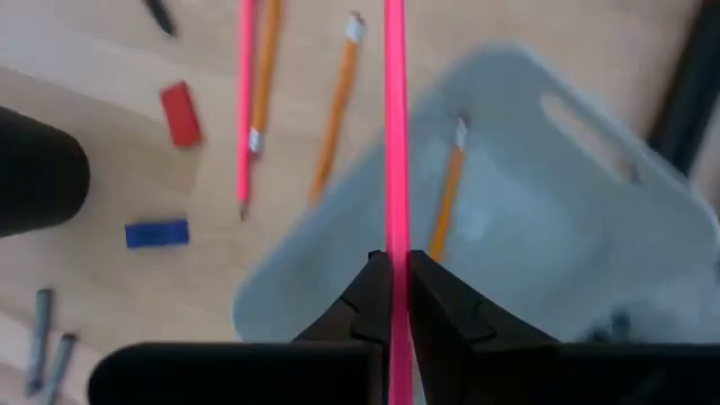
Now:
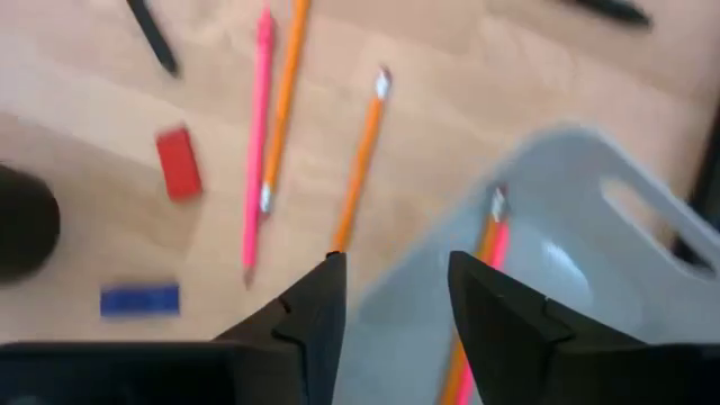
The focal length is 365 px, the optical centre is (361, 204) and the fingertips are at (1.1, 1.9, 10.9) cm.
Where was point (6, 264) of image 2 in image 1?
[54, 211]
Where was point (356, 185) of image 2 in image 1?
[334, 123]
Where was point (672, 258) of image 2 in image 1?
[609, 169]
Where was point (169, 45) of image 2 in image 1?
[165, 7]
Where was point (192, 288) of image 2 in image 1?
[197, 220]
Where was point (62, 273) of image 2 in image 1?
[94, 214]
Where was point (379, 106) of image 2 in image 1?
[353, 49]
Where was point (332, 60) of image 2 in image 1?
[308, 9]
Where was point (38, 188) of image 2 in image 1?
[74, 145]
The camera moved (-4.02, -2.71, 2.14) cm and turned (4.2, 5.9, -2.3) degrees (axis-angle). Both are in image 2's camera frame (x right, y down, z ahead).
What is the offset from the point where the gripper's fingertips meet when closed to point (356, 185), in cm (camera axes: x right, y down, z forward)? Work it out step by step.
Match in image 1: (334, 123)
Lens distortion: small
Without the rotation = (334, 123) rotated by (-4.2, -5.9, 2.3) degrees = (299, 148)
Shift in x = 299 - 356 = -57 px
Pixels from centre = 299 - 361 = -62 px
Depth = (focal length * move right - pixels from centre * move ahead) / shift = (365 * (-4.02) - (-62) * 2.14) / (-57) = (-1467.3 - (-132.68)) / (-57) = -1334.62 / (-57) = 23.4 cm
Right of the camera = (x - centre x) * depth / focal length = (356 - 361) * 23.4 / 365 = -0.3 cm
Down from the camera = (y - centre y) * depth / focal length = (185 - 204) * 23.4 / 365 = -1.2 cm
From the fingertips = (right, down, depth) - fingertips = (-0.3, -1.2, 23.4) - (1.1, 1.9, 10.9) = (-1.4, -3.1, 12.5) cm
Between the fingers? no
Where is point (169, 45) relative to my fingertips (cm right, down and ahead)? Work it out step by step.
Match in image 1: (165, 7)
Lens distortion: small
Without the rotation = (165, 7) rotated by (-4.2, -5.9, 2.3) degrees = (130, 21)
Shift in x = 130 - 169 = -39 px
Pixels from centre = 130 - 361 = -231 px
Depth = (focal length * move right - pixels from centre * move ahead) / shift = (365 * (-4.02) - (-231) * 2.14) / (-39) = (-1467.3 - (-494.34)) / (-39) = -972.96 / (-39) = 24.9 cm
Right of the camera ≈ -13.2 cm
Down from the camera ≈ -11.0 cm
From the fingertips = (right, down, depth) - fingertips = (-13.2, -11.0, 24.9) - (1.1, 1.9, 10.9) = (-14.3, -12.9, 14.0) cm
Between the fingers? no
